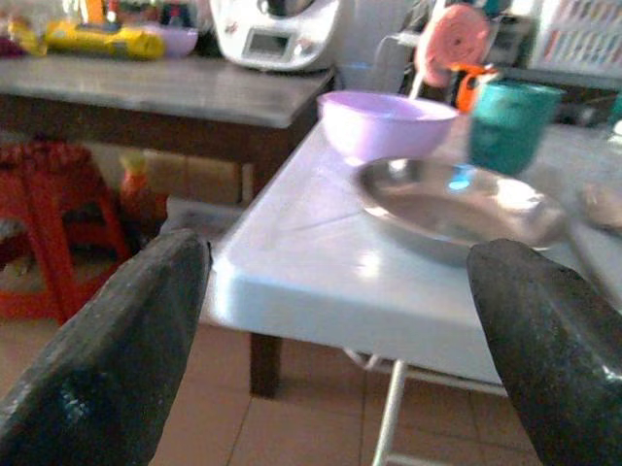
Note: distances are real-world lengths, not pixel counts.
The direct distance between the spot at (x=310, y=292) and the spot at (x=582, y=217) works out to 11.5 in.
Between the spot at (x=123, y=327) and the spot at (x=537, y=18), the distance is 39.5 in.
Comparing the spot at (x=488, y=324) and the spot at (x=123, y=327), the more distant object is the spot at (x=488, y=324).
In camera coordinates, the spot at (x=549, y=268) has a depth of 3.0 in.
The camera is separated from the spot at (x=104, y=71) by 32.9 in.
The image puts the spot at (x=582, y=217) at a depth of 14.7 in.
